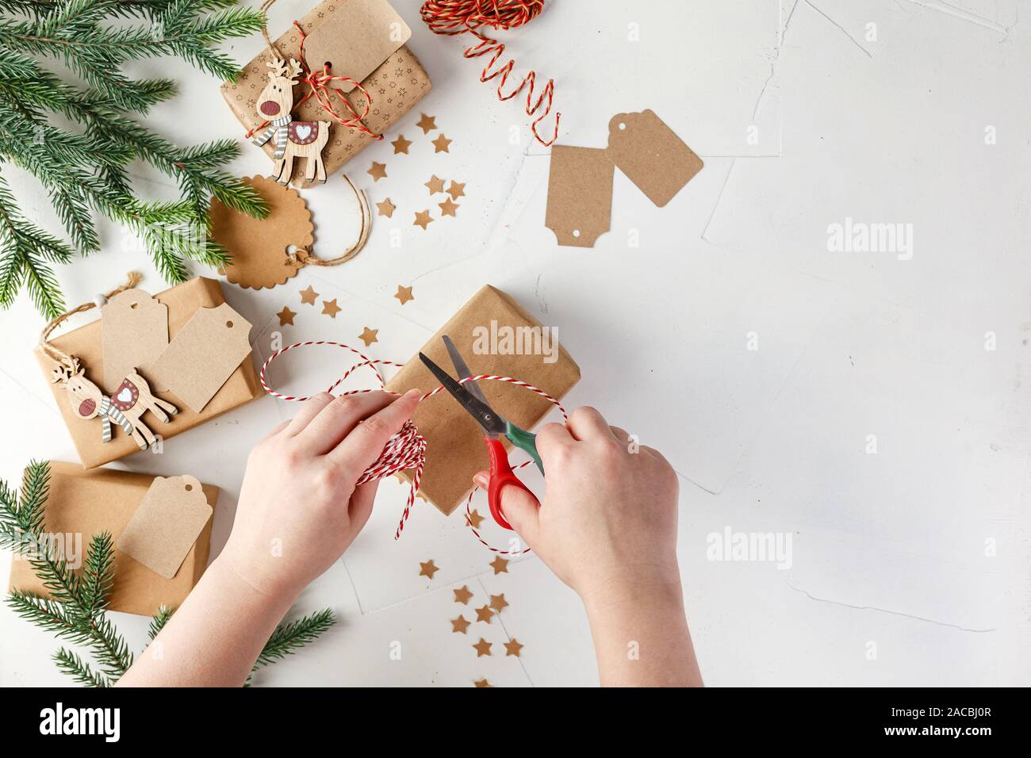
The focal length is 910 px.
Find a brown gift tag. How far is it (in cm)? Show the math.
Pixel: (263, 235)
Edge pixels: (236, 284), (289, 188)
Size in the image = sqrt((289 - 236)^2 + (284 - 188)^2) = 110 px
True size: about 7.3 cm
Depth = focal length * true size / size in the image = 910 * 7.3 / 110 = 60.4 cm
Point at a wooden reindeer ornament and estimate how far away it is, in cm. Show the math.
Pixel: (288, 127)
Edge pixels: (271, 61), (308, 181)
Size in the image = sqrt((308 - 271)^2 + (181 - 61)^2) = 126 px
True size: about 8.0 cm
Depth = focal length * true size / size in the image = 910 * 8.0 / 126 = 57.8 cm
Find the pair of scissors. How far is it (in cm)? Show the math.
Pixel: (488, 428)
Edge pixels: (443, 337), (511, 527)
Size in the image = sqrt((511 - 443)^2 + (527 - 337)^2) = 202 px
True size: about 11.7 cm
Depth = focal length * true size / size in the image = 910 * 11.7 / 202 = 52.7 cm
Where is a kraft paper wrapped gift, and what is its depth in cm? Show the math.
Pixel: (502, 396)
Edge pixels: (426, 497), (521, 305)
Size in the image = sqrt((521 - 426)^2 + (497 - 305)^2) = 214 px
True size: about 13.2 cm
Depth = focal length * true size / size in the image = 910 * 13.2 / 214 = 56.1 cm
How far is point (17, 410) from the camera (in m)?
0.617
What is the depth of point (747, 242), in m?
0.602
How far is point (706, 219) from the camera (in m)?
0.601
